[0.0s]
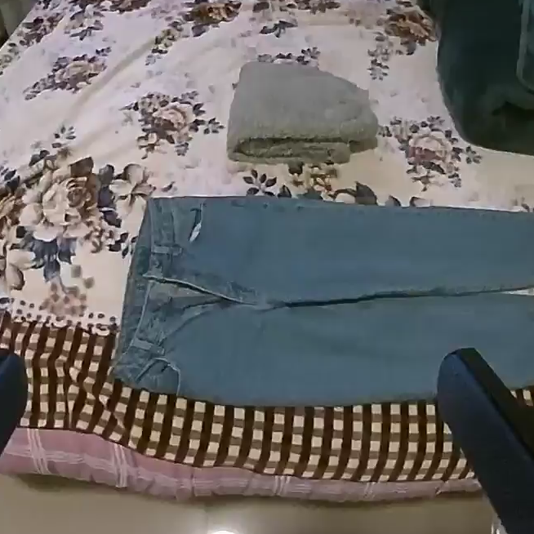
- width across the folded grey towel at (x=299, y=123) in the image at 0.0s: 29.4 centimetres.
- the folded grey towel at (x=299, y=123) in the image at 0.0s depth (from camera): 95.2 centimetres.
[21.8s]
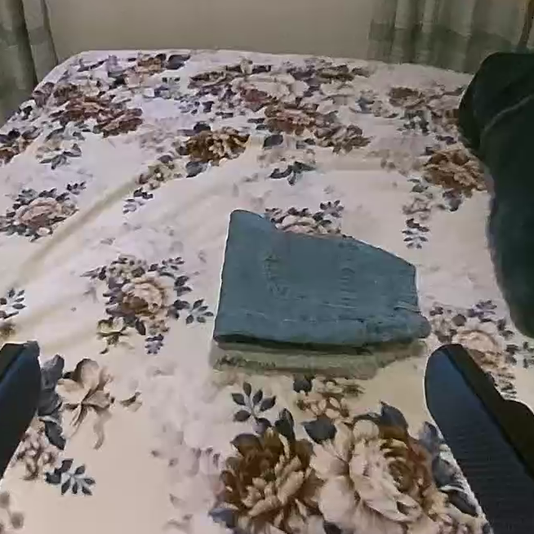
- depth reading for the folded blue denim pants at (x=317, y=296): 69.1 centimetres.
